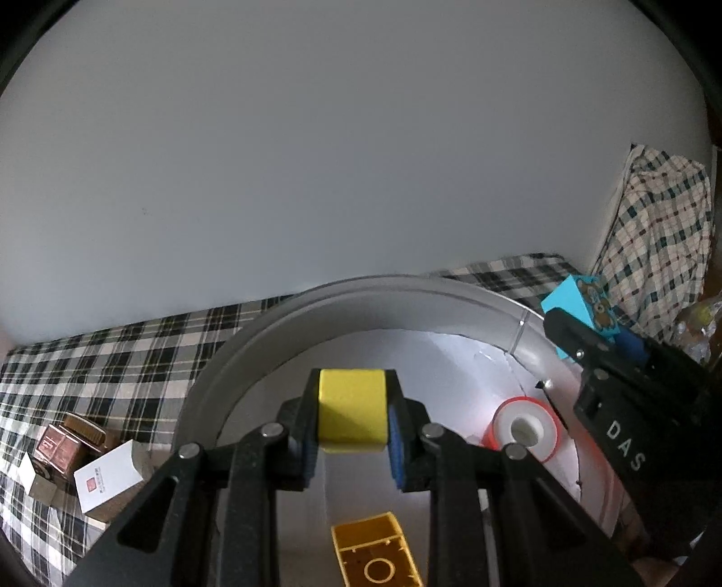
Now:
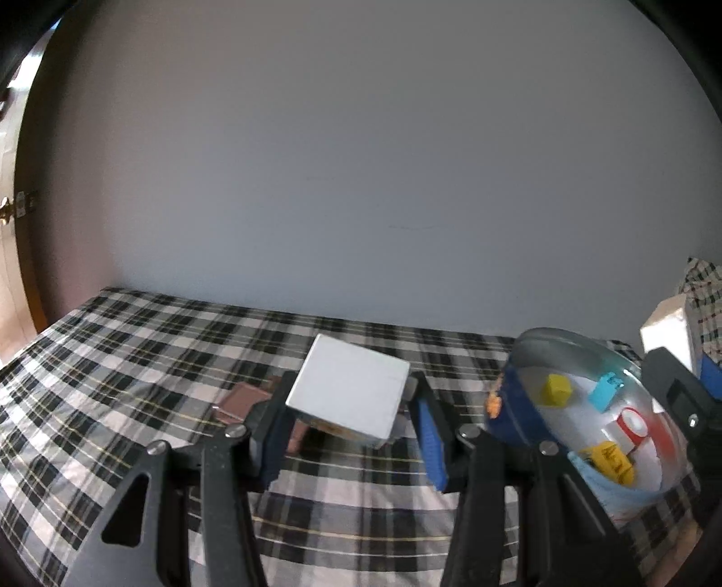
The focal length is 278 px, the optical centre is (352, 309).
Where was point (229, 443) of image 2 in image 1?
on the gripper
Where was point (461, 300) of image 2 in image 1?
[249, 263]
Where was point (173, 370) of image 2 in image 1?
[33, 418]
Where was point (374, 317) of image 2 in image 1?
[168, 310]
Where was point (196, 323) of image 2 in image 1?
[49, 366]
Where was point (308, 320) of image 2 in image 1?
[116, 333]
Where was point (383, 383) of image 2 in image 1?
moved
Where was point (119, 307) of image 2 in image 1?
[14, 369]
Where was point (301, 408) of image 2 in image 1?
moved
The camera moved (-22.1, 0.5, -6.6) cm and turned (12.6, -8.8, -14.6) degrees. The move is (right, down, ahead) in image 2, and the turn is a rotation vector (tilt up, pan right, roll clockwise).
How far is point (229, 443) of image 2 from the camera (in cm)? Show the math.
Same point in image 1: it moves with the camera, so can't triangulate
Estimated depth ≈ 6.8 cm
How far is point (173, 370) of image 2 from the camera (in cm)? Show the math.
Same point in image 1: (33, 418)
Lens distortion: too large to triangulate
Estimated depth ≈ 24.3 cm
